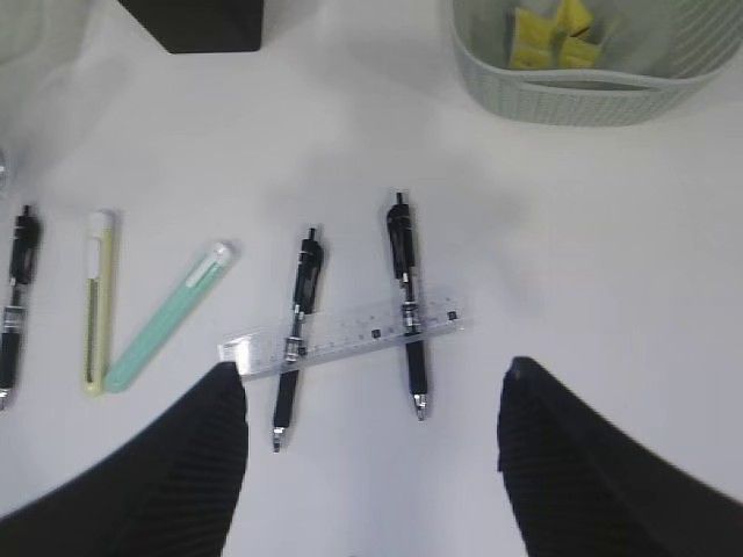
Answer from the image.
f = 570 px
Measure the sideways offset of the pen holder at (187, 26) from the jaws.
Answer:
Left 5 in
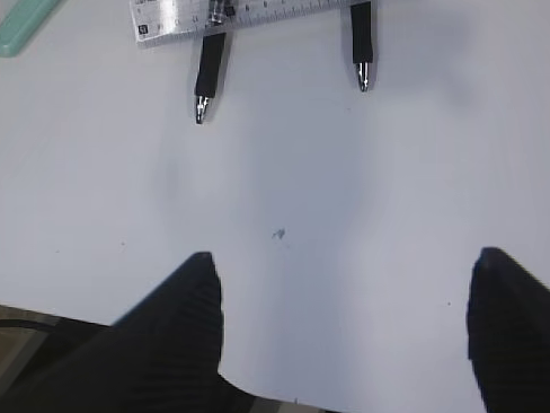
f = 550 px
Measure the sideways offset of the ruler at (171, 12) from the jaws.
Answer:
Left 4 in
